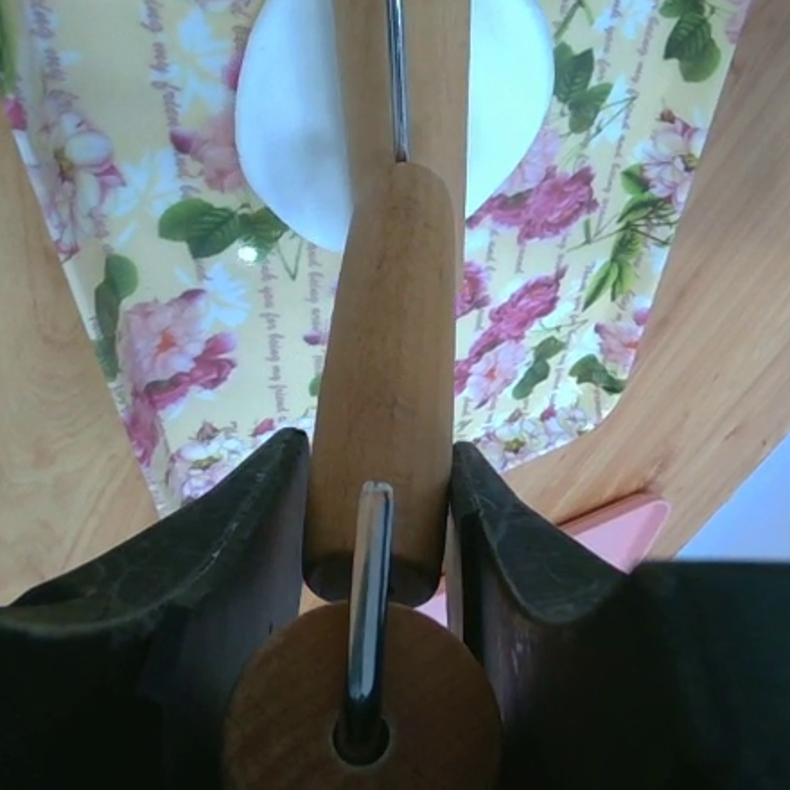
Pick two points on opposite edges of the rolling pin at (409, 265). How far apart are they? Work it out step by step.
Actual size ≈ 2.5 cm
Endpoints: (343, 263), (460, 267)
Size in pixels = sqrt((460 - 343)^2 + (267 - 263)^2) = 117 px
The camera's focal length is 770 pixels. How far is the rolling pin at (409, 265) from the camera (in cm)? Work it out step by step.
Distance = focal length * actual size / size in pixels = 770 * 2.5 / 117 = 16.5 cm
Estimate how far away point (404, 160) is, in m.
0.180
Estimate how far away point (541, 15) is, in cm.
21.3
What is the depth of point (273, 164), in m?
0.206
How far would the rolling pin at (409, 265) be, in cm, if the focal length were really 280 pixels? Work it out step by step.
Distance = focal length * actual size / size in pixels = 280 * 2.5 / 117 = 6.0 cm
